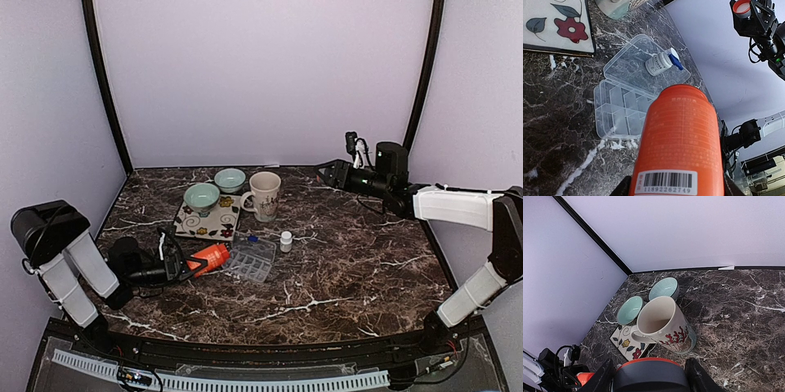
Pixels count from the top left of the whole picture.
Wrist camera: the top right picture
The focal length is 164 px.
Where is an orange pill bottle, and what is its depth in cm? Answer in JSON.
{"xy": [681, 142], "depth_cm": 7.6}
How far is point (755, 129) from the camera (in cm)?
54.1
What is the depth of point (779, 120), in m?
0.514
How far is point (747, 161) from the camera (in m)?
0.804
